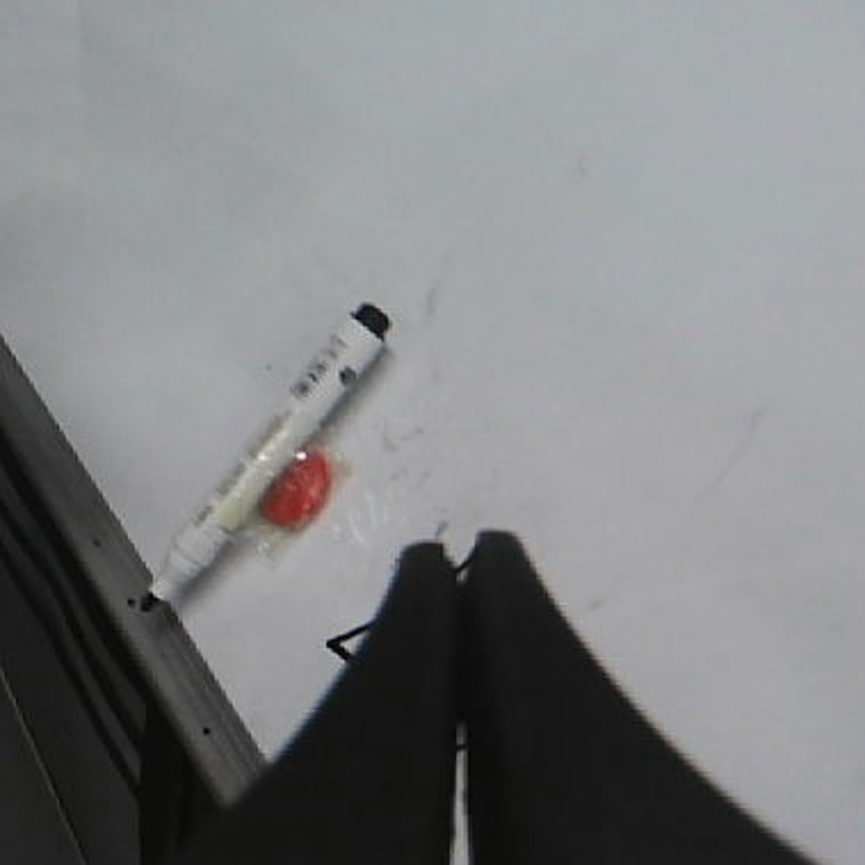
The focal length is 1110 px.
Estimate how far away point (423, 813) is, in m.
0.067
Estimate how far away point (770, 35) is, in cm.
38.7
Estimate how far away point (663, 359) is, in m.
0.352
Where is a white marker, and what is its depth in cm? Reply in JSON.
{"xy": [357, 343], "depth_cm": 37.9}
